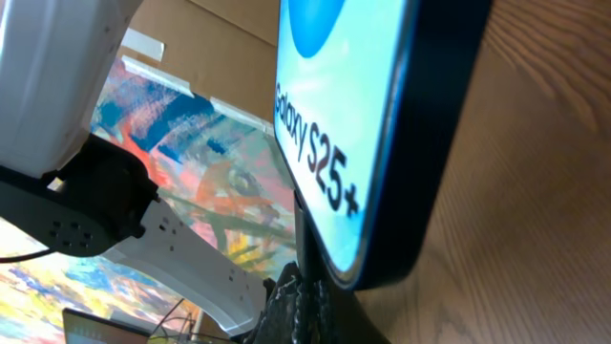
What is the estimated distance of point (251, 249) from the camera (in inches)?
52.15

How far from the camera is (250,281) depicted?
15.72 inches

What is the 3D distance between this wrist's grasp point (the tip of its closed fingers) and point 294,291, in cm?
2.2

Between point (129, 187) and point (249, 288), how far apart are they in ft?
0.63

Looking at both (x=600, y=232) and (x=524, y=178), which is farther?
(x=524, y=178)

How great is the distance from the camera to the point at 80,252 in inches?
10.38

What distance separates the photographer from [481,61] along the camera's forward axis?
437 mm

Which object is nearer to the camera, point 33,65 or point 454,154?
point 33,65

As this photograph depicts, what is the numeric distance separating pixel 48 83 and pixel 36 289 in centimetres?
201.1

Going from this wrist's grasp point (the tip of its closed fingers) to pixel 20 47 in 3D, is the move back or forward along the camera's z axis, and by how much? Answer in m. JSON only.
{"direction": "forward", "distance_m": 0.092}

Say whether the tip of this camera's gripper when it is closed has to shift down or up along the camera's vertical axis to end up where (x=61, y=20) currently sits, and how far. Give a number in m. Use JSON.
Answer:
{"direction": "up", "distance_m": 0.124}

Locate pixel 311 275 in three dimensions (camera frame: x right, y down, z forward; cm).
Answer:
(0.2, 2.7, 8.0)

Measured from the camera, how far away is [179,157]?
1008 millimetres

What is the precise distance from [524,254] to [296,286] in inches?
11.69

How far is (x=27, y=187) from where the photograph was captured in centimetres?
23.2

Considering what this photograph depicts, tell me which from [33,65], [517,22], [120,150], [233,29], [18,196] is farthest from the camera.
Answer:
[233,29]

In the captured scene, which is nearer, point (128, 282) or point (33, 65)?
point (33, 65)

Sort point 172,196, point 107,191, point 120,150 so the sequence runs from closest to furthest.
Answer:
point 107,191
point 120,150
point 172,196

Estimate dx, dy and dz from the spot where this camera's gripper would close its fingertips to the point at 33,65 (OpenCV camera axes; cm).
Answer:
(-16.9, -10.1, 9.8)

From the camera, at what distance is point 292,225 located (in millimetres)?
1219

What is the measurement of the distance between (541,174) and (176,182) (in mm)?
1030

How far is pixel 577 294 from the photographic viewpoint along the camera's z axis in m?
0.24

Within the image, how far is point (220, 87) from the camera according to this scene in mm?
833

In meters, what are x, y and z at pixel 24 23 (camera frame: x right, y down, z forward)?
(-0.164, -0.087, 0.181)

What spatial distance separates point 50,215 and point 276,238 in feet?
3.50

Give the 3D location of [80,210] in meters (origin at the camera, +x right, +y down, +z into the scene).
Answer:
(-0.181, 0.033, 0.251)

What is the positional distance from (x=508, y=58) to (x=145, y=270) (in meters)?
0.50
